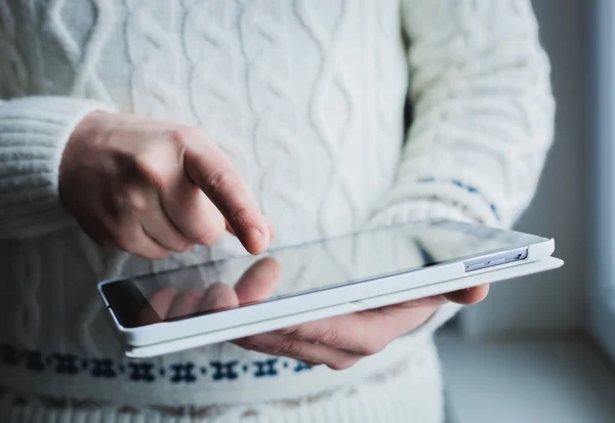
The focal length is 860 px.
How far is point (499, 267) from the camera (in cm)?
40.9
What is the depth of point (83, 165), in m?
0.44
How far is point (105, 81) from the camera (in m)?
0.50
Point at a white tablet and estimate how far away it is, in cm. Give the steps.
Pixel: (312, 282)
Edge pixels: (111, 319), (549, 241)
Apparent span = √((549 − 111)² + (319 − 241)²) = 445 px
Actual span ≈ 21.4 cm
Depth = focal length × actual span ÷ apparent span = 860 × 21.4 ÷ 445 = 41.4 cm
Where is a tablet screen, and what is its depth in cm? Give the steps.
Pixel: (301, 269)
Edge pixels: (111, 306), (541, 239)
Apparent span = √((541 − 111)² + (306 − 239)²) = 435 px
Actual span ≈ 22.6 cm
Depth = focal length × actual span ÷ apparent span = 860 × 22.6 ÷ 435 = 44.7 cm
